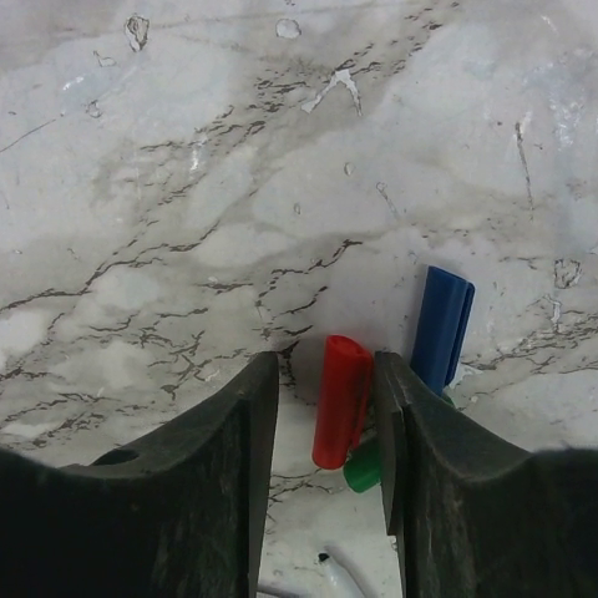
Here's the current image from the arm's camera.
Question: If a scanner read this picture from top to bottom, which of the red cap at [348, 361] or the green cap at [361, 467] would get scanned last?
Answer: the green cap

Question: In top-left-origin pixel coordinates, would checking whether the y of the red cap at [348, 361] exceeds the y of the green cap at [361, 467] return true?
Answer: no

